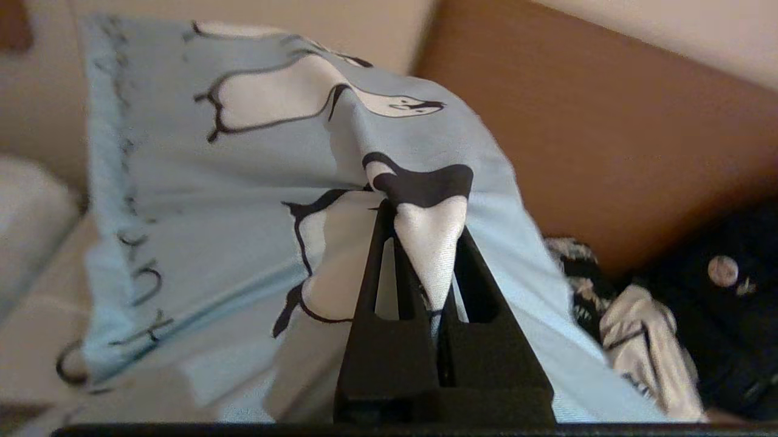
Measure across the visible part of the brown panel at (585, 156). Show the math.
Actual size: about 40.2 cm
Endpoints: (557, 235), (629, 37)
Size in pixels = sqrt((629 - 557)^2 + (235 - 37)^2) = 211 px
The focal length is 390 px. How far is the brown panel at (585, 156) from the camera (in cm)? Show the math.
Depth = focal length * actual size / size in pixels = 390 * 40.2 / 211 = 74.3 cm
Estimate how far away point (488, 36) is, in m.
0.57
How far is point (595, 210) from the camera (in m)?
0.80
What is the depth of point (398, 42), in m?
0.60
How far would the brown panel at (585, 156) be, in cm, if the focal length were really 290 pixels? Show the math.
Depth = focal length * actual size / size in pixels = 290 * 40.2 / 211 = 55.3 cm
